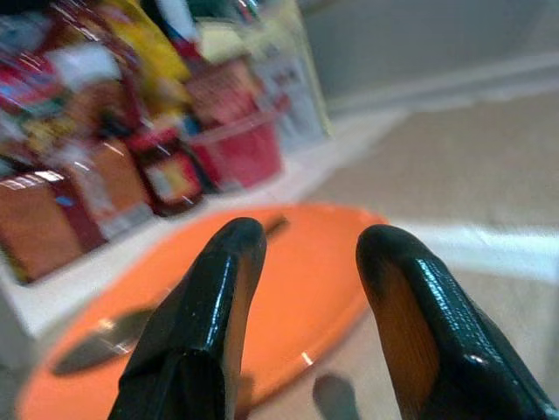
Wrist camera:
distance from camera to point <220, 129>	16.9 inches
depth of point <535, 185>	9.7 inches
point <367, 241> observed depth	3.7 inches
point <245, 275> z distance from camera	3.2 inches
